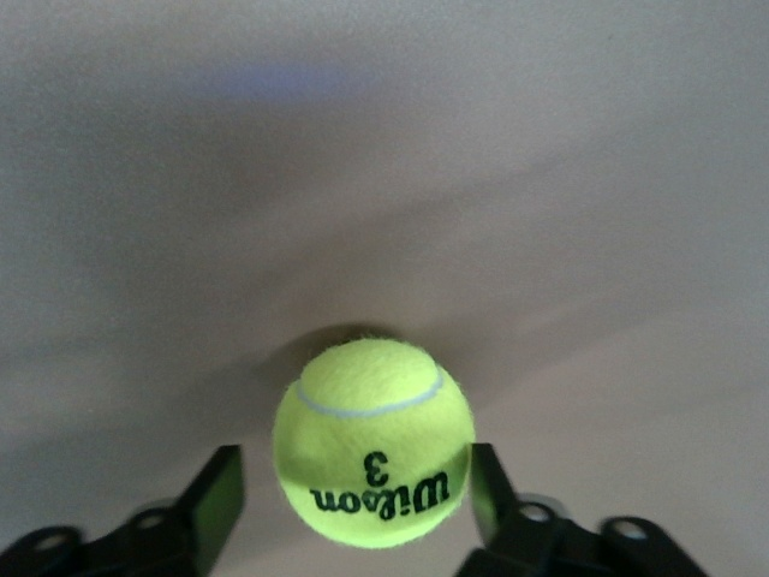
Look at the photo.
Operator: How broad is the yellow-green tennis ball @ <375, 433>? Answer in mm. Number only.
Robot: 61
